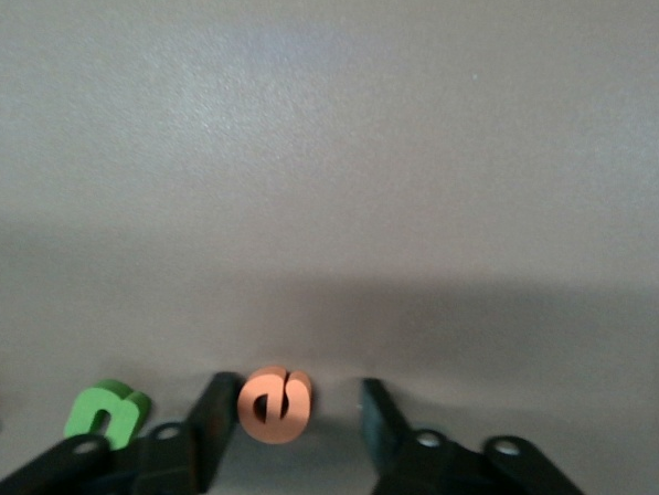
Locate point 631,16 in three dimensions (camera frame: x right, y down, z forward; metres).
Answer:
(0.099, -0.076, 0.138)

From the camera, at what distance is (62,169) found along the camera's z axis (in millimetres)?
154

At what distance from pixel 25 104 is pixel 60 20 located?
1.27 inches

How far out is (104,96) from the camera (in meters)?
0.151

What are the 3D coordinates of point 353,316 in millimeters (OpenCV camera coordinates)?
(9, 24, 152)

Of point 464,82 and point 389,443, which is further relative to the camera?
point 464,82

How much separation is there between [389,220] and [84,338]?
0.395 ft

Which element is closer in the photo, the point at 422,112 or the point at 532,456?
the point at 532,456

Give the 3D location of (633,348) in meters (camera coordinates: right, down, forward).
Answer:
(0.105, 0.035, 0.146)

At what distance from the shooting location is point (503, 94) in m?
0.142

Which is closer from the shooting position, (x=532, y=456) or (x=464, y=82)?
(x=532, y=456)

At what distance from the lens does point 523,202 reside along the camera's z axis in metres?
0.145

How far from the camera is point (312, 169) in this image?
148mm

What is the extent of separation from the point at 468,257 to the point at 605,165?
0.055 m

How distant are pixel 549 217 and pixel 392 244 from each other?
5.4 centimetres

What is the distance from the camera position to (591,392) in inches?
5.85

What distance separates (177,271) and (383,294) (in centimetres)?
7.4

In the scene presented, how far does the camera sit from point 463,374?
0.151 meters

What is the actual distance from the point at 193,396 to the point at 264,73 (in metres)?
0.119

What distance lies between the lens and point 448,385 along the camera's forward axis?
5.96 inches

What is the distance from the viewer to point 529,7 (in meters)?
0.139
